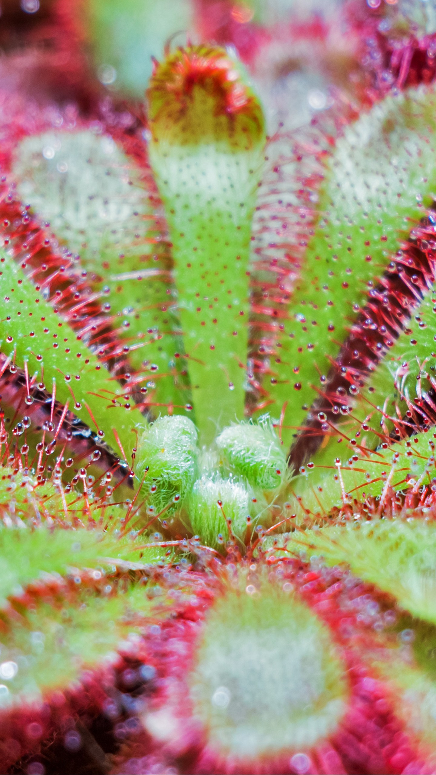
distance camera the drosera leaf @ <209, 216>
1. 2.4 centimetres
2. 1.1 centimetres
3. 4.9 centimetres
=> 3
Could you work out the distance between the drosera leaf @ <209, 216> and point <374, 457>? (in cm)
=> 1.4 centimetres
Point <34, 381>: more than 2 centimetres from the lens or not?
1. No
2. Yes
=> 2
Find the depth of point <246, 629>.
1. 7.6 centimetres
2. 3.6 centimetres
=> 2
